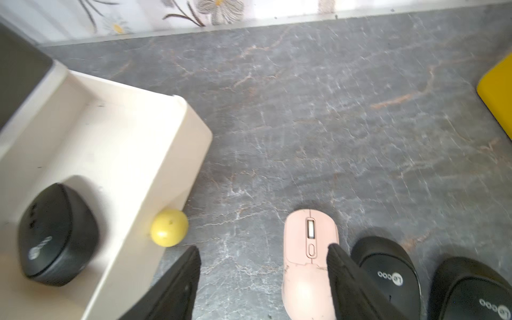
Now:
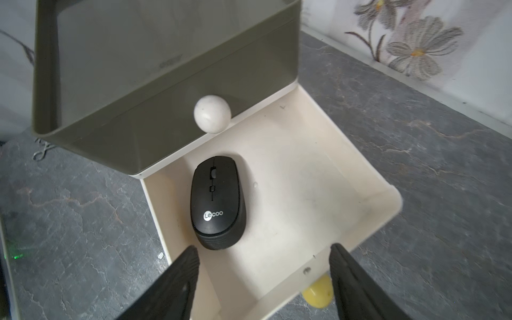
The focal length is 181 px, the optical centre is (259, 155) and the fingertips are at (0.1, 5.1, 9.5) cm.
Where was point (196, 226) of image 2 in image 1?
[27, 273]
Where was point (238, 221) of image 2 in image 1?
[75, 232]
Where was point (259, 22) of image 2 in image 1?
out of view
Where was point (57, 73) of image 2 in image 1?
out of view
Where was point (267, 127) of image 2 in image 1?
[94, 132]
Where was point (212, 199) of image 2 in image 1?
[34, 233]
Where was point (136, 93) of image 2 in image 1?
out of view
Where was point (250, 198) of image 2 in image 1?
[99, 204]
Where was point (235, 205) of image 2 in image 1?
[66, 220]
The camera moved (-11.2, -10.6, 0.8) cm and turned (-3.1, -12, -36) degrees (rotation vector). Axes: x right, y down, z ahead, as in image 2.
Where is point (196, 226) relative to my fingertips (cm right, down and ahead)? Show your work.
Match in image 1: (27, 273)
Lens distortion: small
With the camera's turn undone = (27, 273) rotated by (3.1, 12, 36) degrees = (93, 125)
Shift in x = 93 − 196 = -103 px
Pixels from centre = 93 − 259 = -166 px
Depth = (focal length × move right − pixels from centre × move ahead) / shift = (181 × (-11.2) − (-166) × 0.8) / (-103) = (-2027.2 − (-132.8)) / (-103) = -1894.4 / (-103) = 18.4 cm
Right of the camera ≈ -6.4 cm
Down from the camera ≈ 6.8 cm
Offset = (right, down, depth) − fingertips = (-6.4, 6.8, 18.4) − (0.1, 5.1, 9.5) = (-6.5, 1.7, 8.9) cm
Between the fingers? no
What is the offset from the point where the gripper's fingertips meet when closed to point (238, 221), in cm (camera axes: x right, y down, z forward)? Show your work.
Match in image 1: (75, 232)
Lens distortion: small
With the camera's turn undone = (75, 232) rotated by (3.1, 12, 36) degrees = (134, 119)
Shift in x = 134 − 238 = -104 px
Pixels from centre = 134 − 259 = -125 px
Depth = (focal length × move right − pixels from centre × move ahead) / shift = (181 × (-11.2) − (-125) × 0.8) / (-104) = (-2027.2 − (-100)) / (-104) = -1927.2 / (-104) = 18.5 cm
Right of the camera ≈ -2.1 cm
Down from the camera ≈ 6.4 cm
Offset = (right, down, depth) − fingertips = (-2.1, 6.4, 18.5) − (0.1, 5.1, 9.5) = (-2.2, 1.3, 9.0) cm
Between the fingers? no
